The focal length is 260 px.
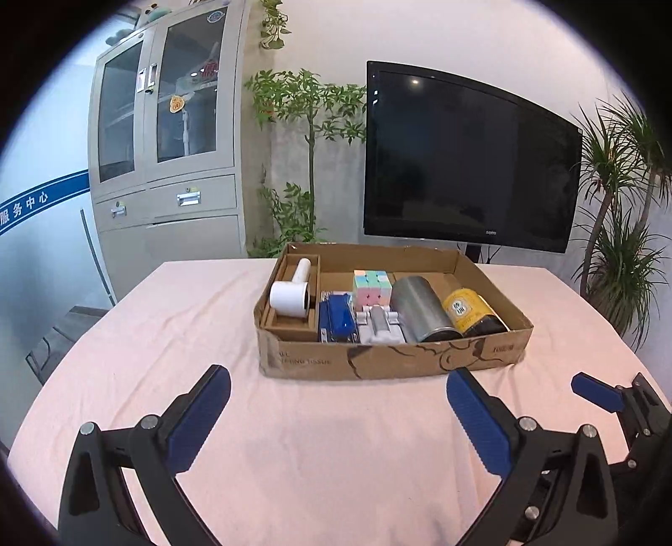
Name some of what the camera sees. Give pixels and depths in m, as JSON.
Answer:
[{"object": "pink cloth", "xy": [168, 336], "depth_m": 0.424}, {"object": "black monitor", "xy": [466, 156], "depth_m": 0.818}, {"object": "steel can", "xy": [420, 309], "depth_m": 0.391}, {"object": "grey cabinet", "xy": [168, 139], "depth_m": 0.707}, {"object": "blue stapler", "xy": [338, 317], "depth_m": 0.356}, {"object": "shallow cardboard box", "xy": [378, 361], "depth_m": 0.347}]

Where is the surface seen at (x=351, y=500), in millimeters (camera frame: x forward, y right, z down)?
(209, 14, 227)

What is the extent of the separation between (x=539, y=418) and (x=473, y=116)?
1.01m

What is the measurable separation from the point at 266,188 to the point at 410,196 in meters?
0.64

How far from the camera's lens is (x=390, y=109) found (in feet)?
2.50

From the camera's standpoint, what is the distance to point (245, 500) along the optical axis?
7.71 inches

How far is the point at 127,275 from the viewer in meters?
0.96

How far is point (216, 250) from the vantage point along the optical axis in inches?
36.07

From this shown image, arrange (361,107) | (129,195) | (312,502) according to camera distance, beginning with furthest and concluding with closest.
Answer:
(361,107)
(129,195)
(312,502)

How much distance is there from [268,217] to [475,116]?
3.300ft

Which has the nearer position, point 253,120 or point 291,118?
point 253,120

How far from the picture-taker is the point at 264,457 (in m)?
0.25

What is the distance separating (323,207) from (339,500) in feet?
3.99

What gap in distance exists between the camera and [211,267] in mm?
706

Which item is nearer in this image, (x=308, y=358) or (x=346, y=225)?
(x=308, y=358)

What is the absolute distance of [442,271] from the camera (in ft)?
2.16

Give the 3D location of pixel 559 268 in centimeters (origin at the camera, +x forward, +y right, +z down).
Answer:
(119.4, 141.8, -13.0)

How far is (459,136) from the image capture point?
784mm
